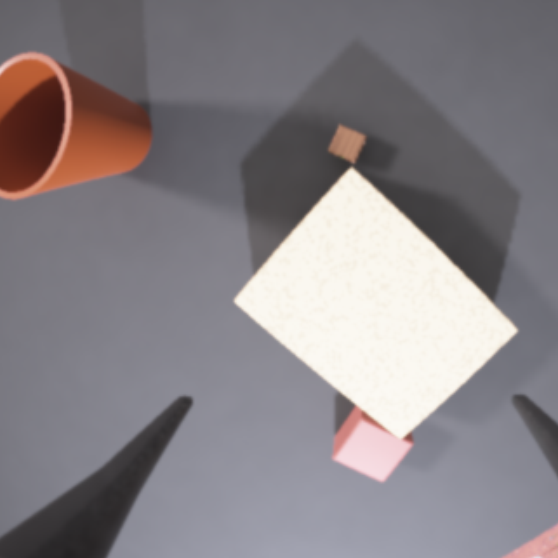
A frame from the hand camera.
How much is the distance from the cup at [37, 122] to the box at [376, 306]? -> 0.241 m.
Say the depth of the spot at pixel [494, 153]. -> 0.258 m.
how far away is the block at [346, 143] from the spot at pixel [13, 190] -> 0.195 m.
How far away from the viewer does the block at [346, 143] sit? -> 0.258 m.
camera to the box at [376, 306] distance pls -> 0.241 m.
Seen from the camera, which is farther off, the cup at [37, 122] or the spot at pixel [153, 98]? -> The spot at pixel [153, 98].
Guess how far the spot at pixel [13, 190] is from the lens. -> 0.207 m.
